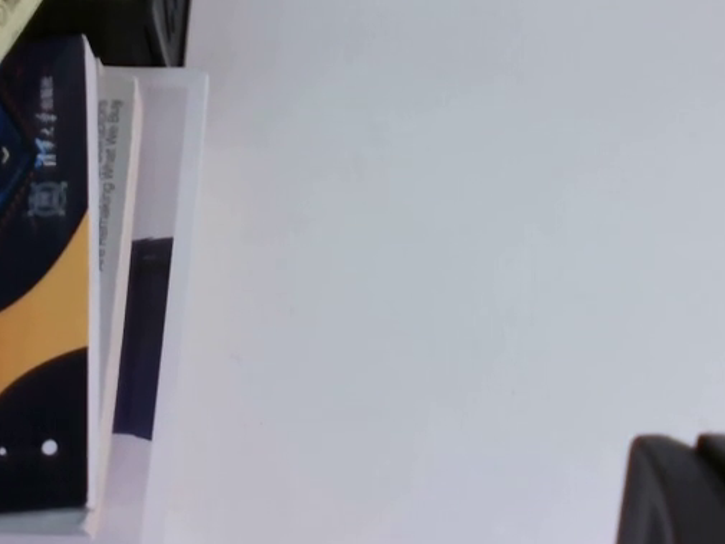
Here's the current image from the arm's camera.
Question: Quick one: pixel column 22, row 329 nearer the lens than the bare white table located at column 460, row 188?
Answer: yes

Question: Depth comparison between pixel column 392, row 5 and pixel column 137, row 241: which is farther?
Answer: pixel column 392, row 5

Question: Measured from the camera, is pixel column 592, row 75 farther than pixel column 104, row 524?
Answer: yes

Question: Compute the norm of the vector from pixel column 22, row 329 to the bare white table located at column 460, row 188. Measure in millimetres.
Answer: 223 millimetres

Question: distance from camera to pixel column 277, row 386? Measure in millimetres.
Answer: 397 millimetres

